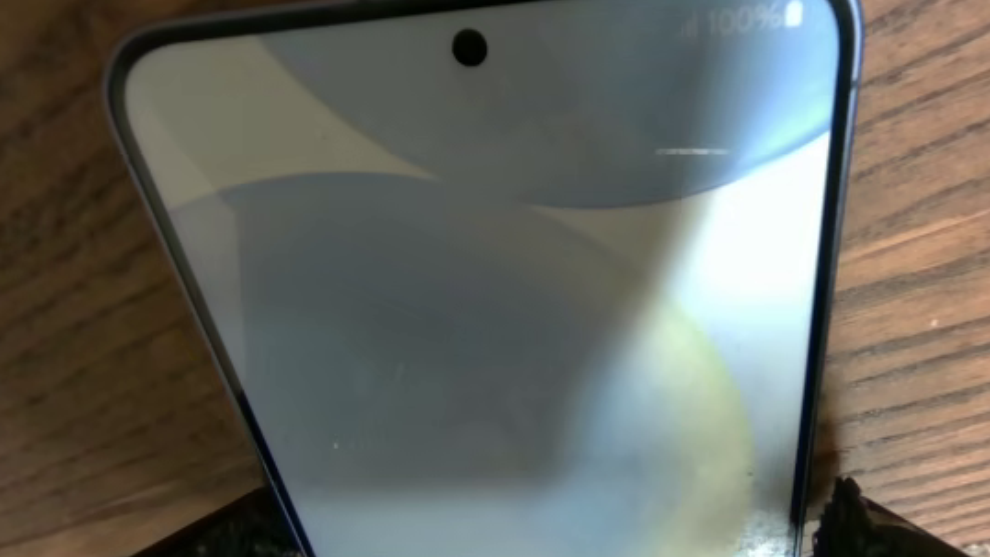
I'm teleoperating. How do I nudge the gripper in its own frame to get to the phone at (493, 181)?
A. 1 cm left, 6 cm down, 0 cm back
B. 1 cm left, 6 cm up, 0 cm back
B
